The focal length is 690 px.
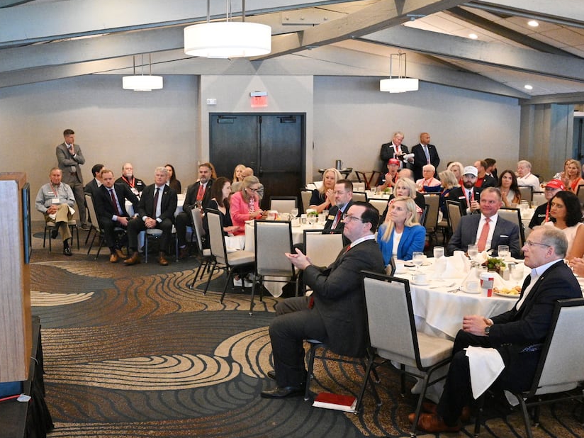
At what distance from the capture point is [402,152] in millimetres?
15561

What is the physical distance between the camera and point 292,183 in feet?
50.0

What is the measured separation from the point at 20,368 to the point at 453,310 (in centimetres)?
281

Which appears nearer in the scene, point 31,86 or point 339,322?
point 339,322

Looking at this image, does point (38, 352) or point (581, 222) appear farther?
point (581, 222)

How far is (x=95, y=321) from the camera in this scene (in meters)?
6.68

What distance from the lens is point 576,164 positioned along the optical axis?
33.2 feet

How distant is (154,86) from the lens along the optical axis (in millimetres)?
12380

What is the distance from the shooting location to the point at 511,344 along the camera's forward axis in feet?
13.7

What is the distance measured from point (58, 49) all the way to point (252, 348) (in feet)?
22.1

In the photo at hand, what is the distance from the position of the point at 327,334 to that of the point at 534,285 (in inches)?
52.2

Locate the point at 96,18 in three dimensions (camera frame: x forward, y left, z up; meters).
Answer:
(7.59, 2.20, 2.26)

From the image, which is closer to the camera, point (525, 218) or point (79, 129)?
point (525, 218)

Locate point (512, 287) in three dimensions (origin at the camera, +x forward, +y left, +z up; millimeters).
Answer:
(4954, -1485, -466)

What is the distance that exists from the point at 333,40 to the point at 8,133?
24.7 ft

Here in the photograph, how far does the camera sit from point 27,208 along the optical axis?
11.6 ft

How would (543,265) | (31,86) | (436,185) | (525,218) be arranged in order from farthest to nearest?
(31,86) > (436,185) > (525,218) > (543,265)

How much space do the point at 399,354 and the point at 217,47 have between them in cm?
335

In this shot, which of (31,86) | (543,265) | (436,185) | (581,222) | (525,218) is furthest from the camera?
(31,86)

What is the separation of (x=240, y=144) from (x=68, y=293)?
24.3ft

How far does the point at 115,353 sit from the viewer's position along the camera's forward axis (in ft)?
18.9

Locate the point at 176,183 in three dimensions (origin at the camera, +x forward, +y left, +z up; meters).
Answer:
(11.50, 1.94, 0.60)

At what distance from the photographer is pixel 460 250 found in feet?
20.6
